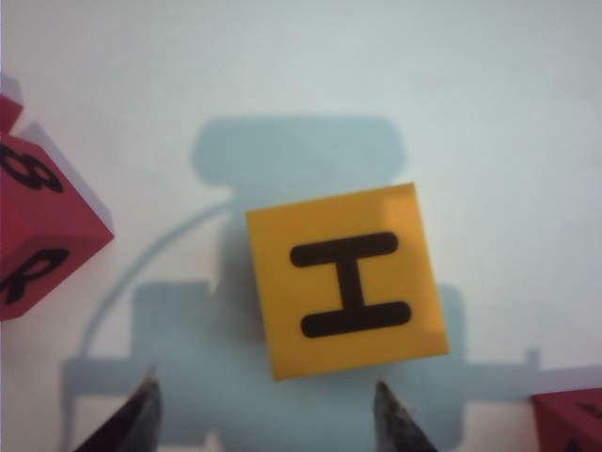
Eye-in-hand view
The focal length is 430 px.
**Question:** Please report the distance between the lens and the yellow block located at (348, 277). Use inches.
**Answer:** 4.8

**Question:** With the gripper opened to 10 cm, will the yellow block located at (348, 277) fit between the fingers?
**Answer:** yes

